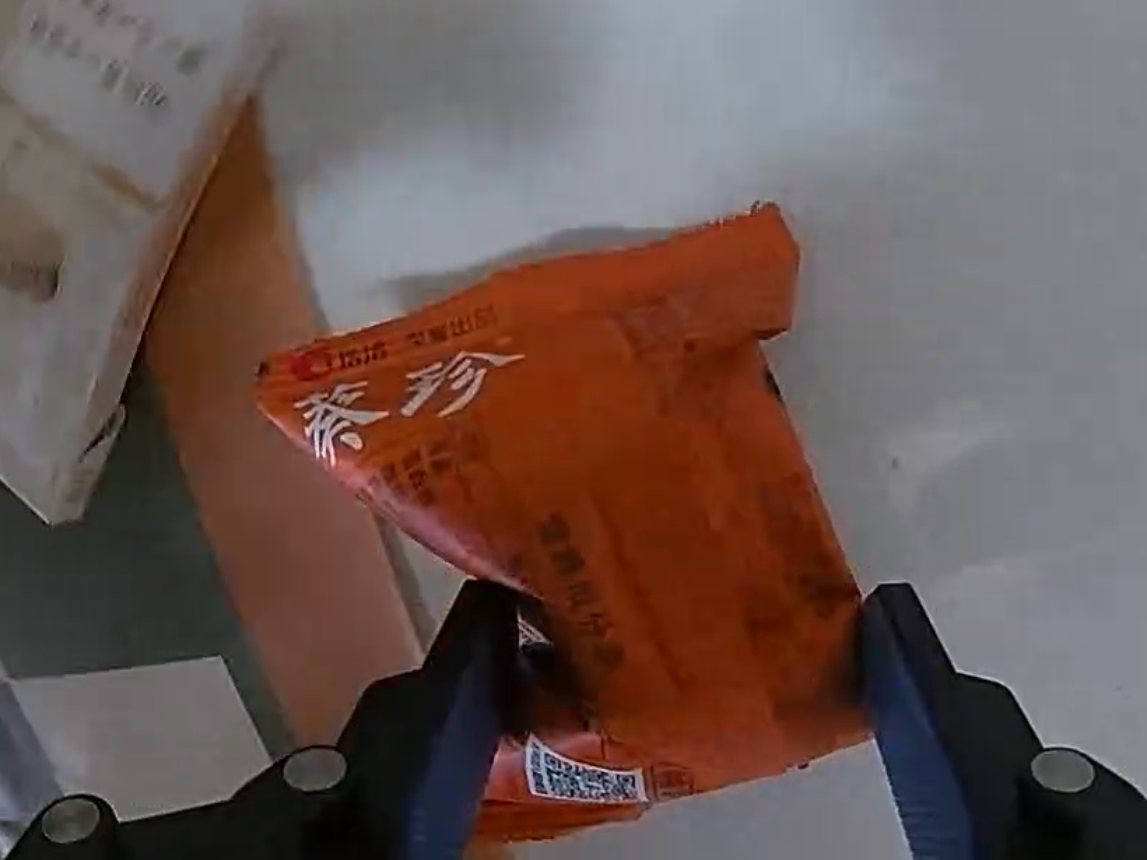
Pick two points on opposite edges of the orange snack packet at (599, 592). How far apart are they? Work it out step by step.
Real span ≈ 7.5 cm
Edges: (512, 267), (655, 801)
Span in pixels = √((655 − 512)² + (801 − 267)²) = 553 px
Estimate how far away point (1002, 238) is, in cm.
12.9
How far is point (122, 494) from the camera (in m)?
0.14
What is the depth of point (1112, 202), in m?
0.13
